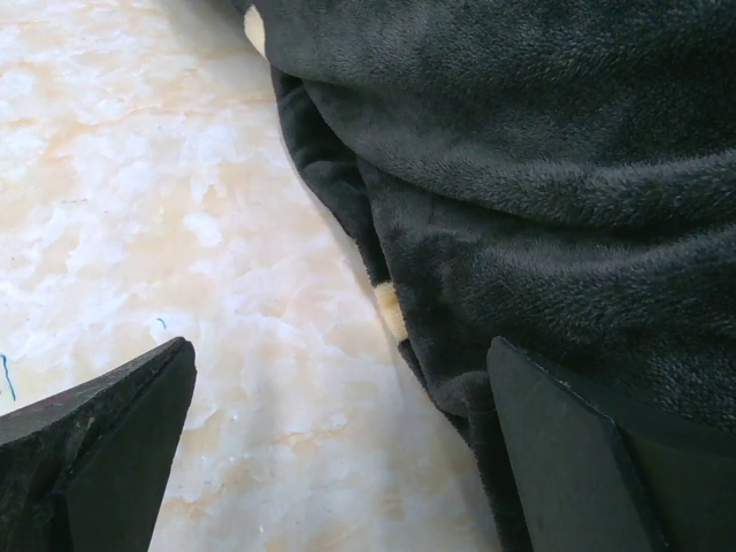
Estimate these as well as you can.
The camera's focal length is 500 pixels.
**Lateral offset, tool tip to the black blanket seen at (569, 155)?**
6.5 cm right

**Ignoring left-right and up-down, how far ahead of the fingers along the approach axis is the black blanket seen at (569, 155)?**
~3.7 cm

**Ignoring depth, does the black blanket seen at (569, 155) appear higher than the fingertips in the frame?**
yes

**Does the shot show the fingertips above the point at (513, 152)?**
no

